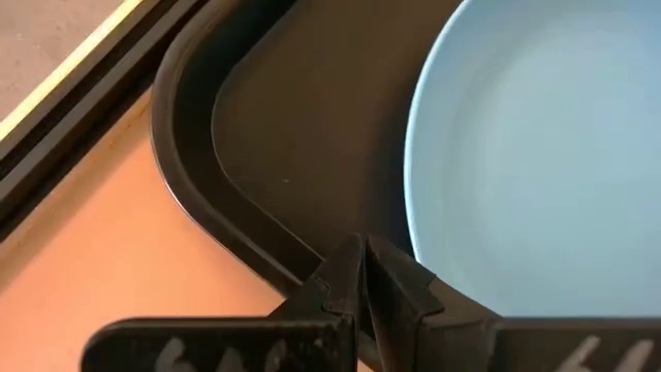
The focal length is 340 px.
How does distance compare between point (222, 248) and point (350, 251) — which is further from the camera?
point (222, 248)

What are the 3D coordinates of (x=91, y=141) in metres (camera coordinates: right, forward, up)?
(-0.115, 0.157, 0.023)

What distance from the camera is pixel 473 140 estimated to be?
168 mm

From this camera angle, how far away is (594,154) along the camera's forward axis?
175mm

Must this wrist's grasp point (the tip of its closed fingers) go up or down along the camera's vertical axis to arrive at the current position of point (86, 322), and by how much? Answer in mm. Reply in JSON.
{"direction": "down", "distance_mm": 41}

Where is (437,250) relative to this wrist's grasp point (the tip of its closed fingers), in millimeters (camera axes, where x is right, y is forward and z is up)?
(36, 38, -8)

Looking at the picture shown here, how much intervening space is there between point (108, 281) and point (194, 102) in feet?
0.301

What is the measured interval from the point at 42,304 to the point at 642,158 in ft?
0.994

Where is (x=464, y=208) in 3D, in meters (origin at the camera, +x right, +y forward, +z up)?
(0.064, 0.163, -0.009)

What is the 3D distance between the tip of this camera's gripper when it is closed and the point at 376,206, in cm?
6.0

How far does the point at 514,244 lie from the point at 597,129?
0.078 meters

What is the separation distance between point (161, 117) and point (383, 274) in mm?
128

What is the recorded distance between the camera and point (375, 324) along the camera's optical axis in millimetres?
88

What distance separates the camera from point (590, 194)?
0.173 metres

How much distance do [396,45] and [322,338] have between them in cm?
17.6

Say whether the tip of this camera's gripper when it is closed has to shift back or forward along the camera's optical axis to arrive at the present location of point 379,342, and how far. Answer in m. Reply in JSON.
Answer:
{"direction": "back", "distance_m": 0.025}

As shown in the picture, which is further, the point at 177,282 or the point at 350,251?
the point at 177,282

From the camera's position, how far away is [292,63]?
17.4cm

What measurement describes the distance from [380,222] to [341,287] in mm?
101

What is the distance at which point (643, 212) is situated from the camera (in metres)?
0.173

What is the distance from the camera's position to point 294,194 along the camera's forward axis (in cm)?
16.6

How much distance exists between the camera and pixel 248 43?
0.173 meters

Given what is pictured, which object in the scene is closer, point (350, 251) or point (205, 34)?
point (350, 251)

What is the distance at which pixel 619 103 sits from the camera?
17.7 cm

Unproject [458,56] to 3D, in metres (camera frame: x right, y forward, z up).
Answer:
(0.059, 0.157, 0.063)
